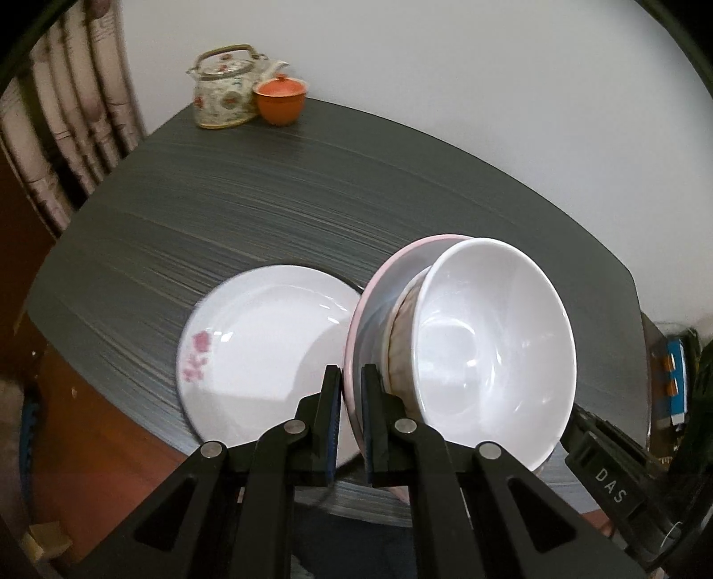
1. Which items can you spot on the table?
Teapot, small orange pot, white plate, bowls
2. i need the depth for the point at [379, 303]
129mm
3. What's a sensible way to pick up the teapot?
Lift it by the top handle, keeping it level
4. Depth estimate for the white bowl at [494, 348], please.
154mm
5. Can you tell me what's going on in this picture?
A black gripper holds nested bowls tilted on their side over a dark table, next to a white plate with a pink floral design, with a patterned teapot and a small orange pot near the wall.
